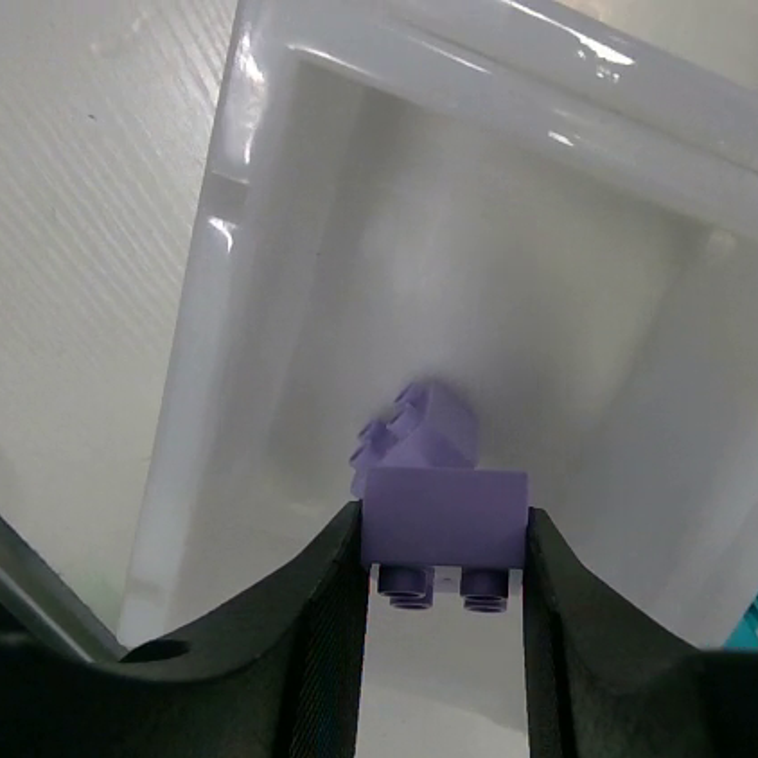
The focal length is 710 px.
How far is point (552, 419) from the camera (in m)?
0.222
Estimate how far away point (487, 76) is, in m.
0.115
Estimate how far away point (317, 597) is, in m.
0.095
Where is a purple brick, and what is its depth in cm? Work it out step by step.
Location: (433, 516)
Endpoints: (364, 515), (527, 520)
Apparent span = √((527 - 364)² + (520 - 515)²) = 163 px
Real span ≈ 3.1 cm
Depth = focal length × real span / apparent span = 710 × 3.1 / 163 = 13.5 cm
